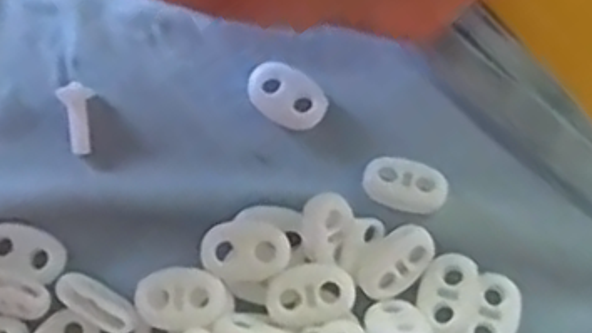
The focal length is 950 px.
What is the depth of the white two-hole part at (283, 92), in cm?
26.0
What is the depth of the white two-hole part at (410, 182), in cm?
25.4
